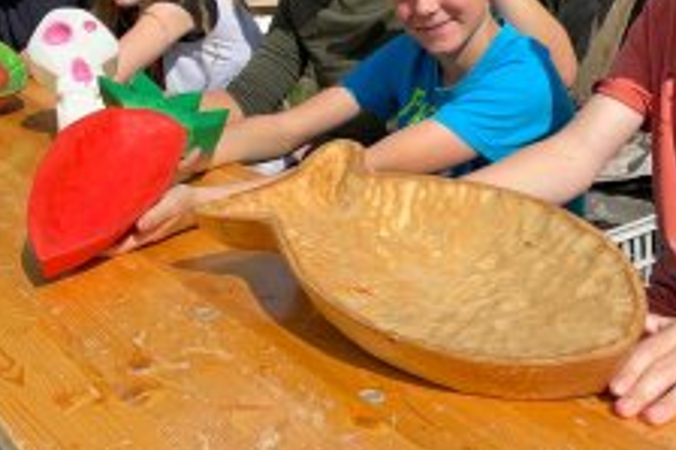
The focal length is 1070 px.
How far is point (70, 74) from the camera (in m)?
1.861
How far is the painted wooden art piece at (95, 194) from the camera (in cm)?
135.2
